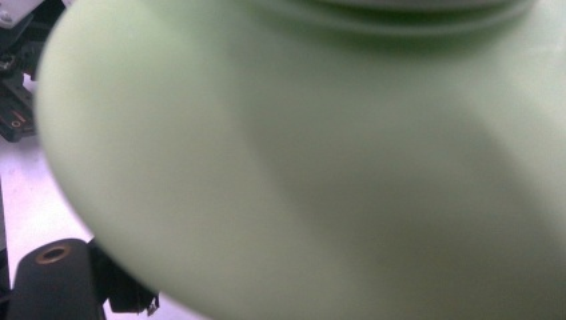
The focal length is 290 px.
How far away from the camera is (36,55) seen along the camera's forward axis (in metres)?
0.27

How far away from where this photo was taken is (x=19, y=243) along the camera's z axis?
0.23 m

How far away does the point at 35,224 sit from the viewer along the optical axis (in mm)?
238

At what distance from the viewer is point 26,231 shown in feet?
0.77

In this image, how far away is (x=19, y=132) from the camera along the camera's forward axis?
24.6cm

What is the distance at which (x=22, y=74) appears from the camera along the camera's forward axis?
254 mm

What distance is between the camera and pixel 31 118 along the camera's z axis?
25.3 cm

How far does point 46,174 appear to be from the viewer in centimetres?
26.6

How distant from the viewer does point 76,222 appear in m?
0.24
